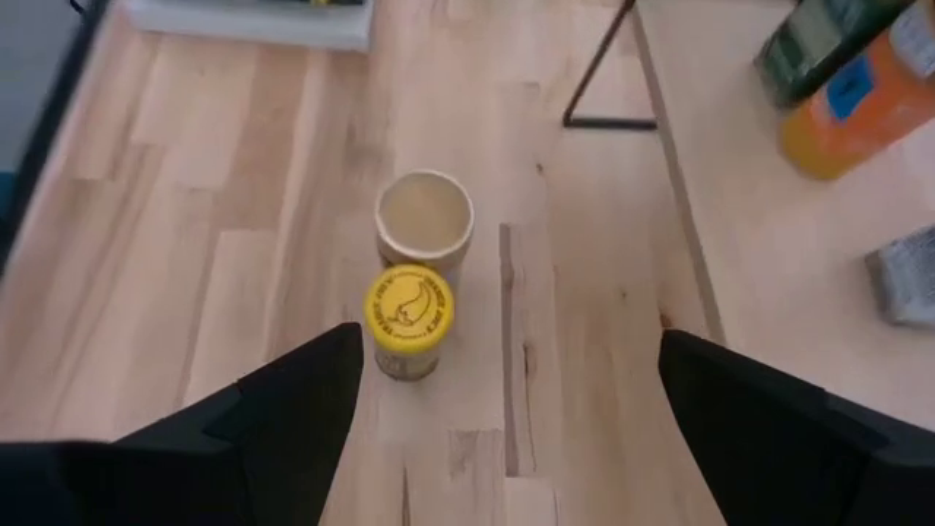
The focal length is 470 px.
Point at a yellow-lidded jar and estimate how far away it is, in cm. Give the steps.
Position in the image: (411, 298)
Edges: (364, 305), (445, 335)
Apparent size = √((445 - 364)² + (335 - 305)²) = 86 px
Real size ≈ 4.6 cm
Depth = focal length × real size / apparent size = 470 × 4.6 / 86 = 25.1 cm
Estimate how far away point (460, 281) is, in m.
0.378
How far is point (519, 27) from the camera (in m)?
0.488
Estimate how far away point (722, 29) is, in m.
0.306
